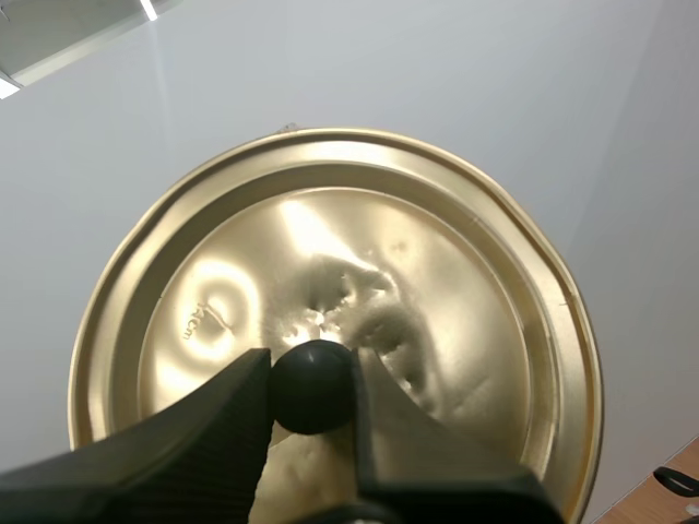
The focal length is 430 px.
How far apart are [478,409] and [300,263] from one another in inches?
2.95

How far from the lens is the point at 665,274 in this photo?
1.788 ft

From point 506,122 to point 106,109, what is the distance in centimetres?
40.0

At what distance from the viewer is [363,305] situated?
140 mm

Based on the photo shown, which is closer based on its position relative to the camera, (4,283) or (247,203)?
(247,203)

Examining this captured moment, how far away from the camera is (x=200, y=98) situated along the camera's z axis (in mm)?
396

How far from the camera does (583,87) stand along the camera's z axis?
483mm

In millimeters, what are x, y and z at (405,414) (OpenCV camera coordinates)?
(9, 28, 79)

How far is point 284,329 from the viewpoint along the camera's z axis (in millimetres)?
141

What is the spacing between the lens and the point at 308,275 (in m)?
0.143

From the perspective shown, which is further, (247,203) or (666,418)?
(666,418)

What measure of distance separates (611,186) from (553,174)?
84 millimetres

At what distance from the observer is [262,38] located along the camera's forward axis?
402 mm

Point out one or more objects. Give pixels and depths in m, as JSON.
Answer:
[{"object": "lid", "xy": [437, 285], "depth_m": 0.142}]

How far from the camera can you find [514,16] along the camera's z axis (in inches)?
17.99

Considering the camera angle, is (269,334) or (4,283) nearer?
(269,334)

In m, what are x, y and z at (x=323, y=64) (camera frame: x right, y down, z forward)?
(-0.033, -0.193, 0.416)

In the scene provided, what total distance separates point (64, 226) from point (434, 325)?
38.9cm
